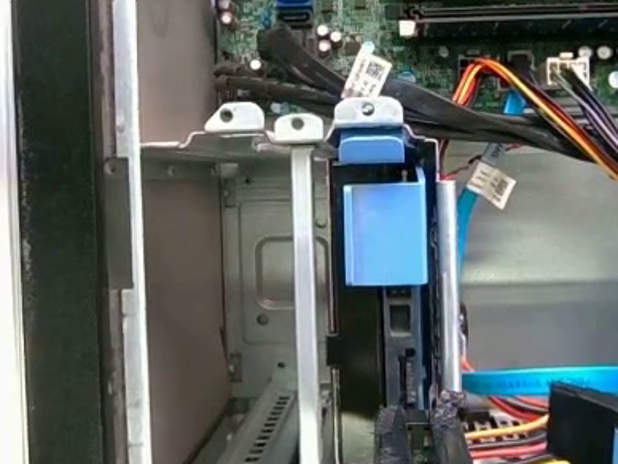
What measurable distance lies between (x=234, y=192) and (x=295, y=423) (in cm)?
11.6

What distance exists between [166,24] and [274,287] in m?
0.139

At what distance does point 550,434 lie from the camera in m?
0.125

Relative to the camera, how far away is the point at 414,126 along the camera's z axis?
23.5 cm

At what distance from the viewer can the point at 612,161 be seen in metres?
0.230

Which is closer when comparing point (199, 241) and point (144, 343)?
point (144, 343)

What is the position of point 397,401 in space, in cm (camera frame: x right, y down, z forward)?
(2.4, 4.4, 16.8)

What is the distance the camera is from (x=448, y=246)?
16.9 centimetres

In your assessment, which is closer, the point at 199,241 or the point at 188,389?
the point at 188,389

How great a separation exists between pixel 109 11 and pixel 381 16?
16.6 centimetres

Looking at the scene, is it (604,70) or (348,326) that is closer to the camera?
(348,326)

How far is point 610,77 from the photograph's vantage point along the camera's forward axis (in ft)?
0.891

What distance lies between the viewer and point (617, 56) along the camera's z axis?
0.274 metres

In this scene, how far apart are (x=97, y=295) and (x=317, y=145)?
2.52 inches

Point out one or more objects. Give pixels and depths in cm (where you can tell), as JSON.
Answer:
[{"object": "disk", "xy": [403, 348], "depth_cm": 16.7}, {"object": "grey metal cage", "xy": [287, 326]}]

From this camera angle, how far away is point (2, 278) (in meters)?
0.348

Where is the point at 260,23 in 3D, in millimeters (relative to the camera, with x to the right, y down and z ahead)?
(-23, -99, 297)

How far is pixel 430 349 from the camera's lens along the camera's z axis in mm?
171
